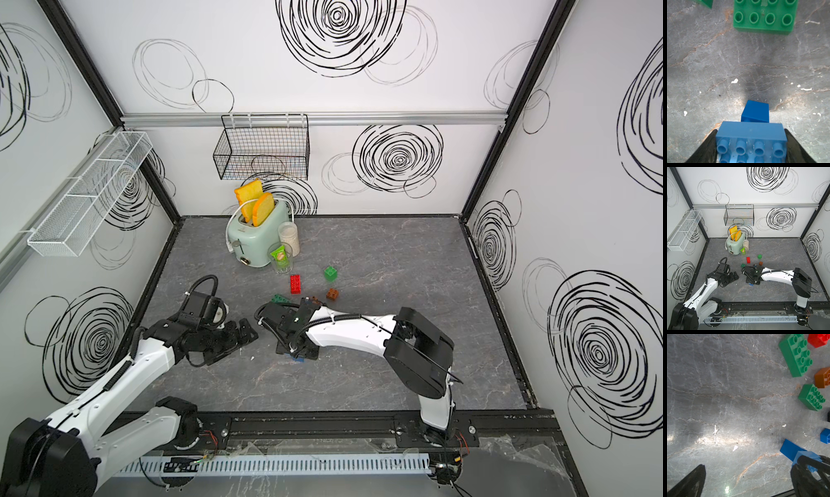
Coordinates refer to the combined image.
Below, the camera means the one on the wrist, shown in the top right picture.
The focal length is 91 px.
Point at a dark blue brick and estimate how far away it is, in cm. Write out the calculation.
Position in the image: (755, 111)
Edges: (743, 110), (769, 111)
Span in the image = sqrt((769 - 743)**2 + (111 - 110)**2) = 26 px
True span ~ 3.3 cm
Depth = focal length * true span / span in the image = 91 * 3.3 / 26 = 11.6 cm
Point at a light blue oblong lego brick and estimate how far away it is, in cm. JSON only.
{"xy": [750, 131], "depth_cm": 8.4}
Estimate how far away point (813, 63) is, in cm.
11.2
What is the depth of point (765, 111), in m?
0.116
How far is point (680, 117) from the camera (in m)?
0.172
